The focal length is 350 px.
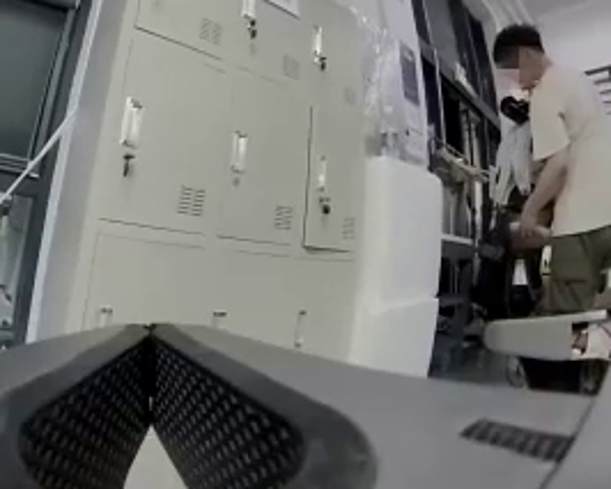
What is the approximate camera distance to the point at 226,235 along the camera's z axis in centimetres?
84.9

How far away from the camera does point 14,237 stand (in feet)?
3.410

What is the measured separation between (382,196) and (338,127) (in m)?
0.286

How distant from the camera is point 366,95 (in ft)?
4.480

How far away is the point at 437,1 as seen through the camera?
4.157m

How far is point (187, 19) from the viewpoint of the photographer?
0.712 metres

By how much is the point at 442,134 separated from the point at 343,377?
387.4cm

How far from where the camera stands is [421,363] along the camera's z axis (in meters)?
1.560

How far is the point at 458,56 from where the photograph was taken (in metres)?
4.415

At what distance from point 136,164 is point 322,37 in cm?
82.4

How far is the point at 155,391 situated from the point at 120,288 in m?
0.645

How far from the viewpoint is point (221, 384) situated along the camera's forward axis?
8.5 cm

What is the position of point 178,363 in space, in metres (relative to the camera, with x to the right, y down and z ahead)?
(-0.034, 0.036, 0.099)

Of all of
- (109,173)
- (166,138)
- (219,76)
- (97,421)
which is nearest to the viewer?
(97,421)

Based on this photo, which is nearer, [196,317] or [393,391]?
[393,391]

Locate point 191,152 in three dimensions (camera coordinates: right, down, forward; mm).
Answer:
(-252, -207, 755)

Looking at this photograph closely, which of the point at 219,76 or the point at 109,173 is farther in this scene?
the point at 219,76

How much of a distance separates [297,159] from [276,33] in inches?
15.43

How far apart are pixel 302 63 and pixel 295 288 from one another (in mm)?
679

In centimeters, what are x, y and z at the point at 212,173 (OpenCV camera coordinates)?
(-21.4, -16.6, 80.4)

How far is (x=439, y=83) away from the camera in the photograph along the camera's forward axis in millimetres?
3598

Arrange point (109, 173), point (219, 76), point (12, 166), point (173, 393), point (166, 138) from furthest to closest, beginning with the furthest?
point (12, 166) → point (219, 76) → point (166, 138) → point (109, 173) → point (173, 393)
